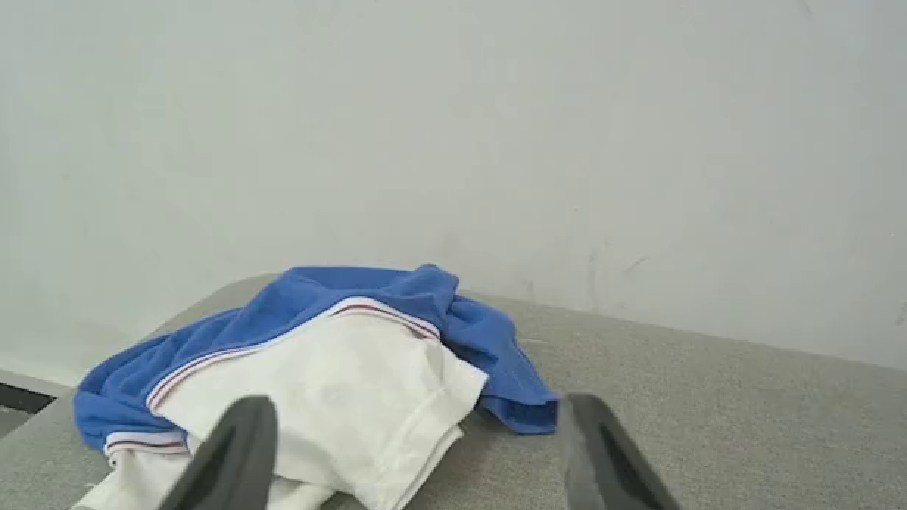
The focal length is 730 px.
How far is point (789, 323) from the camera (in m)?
0.645
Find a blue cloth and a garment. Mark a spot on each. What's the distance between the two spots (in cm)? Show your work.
Blue cloth: pixel (301, 295), depth: about 39.8 cm
Garment: pixel (371, 354), depth: about 34.0 cm
Offset across the image: about 5.2 cm
Depth offset = 39.8 - 34.0 = 5.8 cm
Straight-line distance = sqrt(offset across the image^2 + depth offset^2) = sqrt(5.2^2 + 5.8^2) = 7.8 cm
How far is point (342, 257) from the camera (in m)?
0.763
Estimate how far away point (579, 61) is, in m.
0.607
